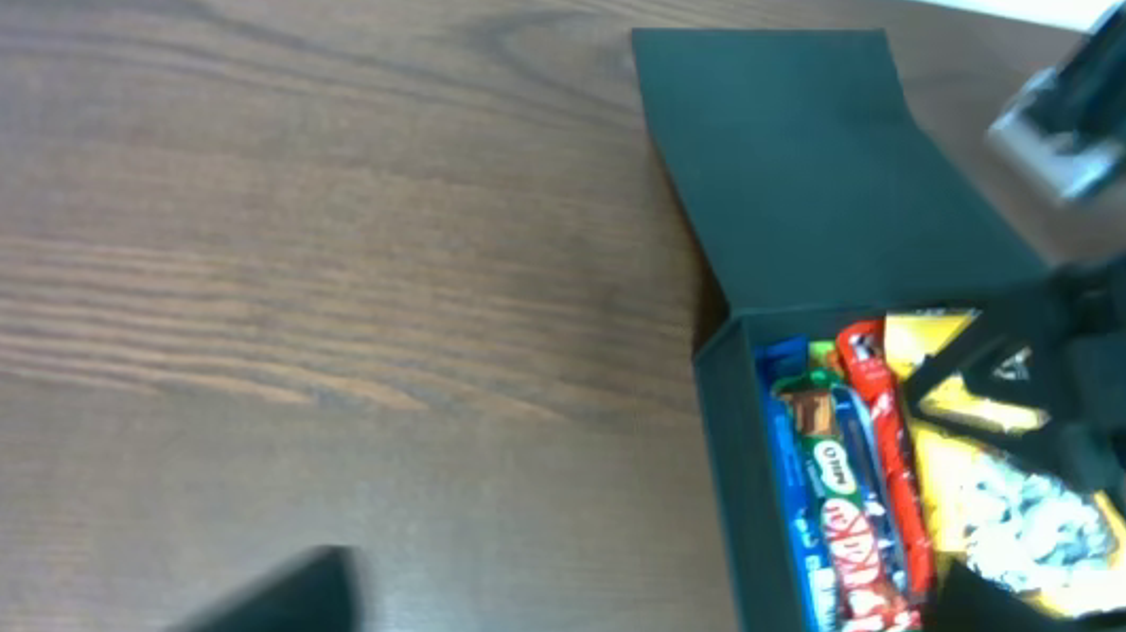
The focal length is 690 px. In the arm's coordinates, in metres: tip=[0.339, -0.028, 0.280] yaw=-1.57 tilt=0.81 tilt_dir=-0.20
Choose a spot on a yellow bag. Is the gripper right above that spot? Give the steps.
Yellow bag: at (1044, 539)
Going straight down, the gripper lands at: (524, 578)
Offset right in the image ~ 0.249 m
Offset up in the image ~ 0.019 m
Image right, in the arm's axes = (cos(yaw), sin(yaw)) = (cos(-1.57), sin(-1.57)) = (0.001, -1.000)
Image up, in the arm's axes = (-sin(yaw), cos(yaw)) = (1.000, 0.001)
Move = offset right * image right + offset up * image up = 0.249 * (0.001, -1.000) + 0.019 * (1.000, 0.001) = (0.019, -0.249) m
New position = tip + move = (0.339, -0.028) + (0.019, -0.249) = (0.358, -0.277) m
Distance to move = sqrt(0.019**2 + (-0.249)**2) = 0.250 m
Lined up (within 0.02 m)? 0.250 >= 0.02, so no
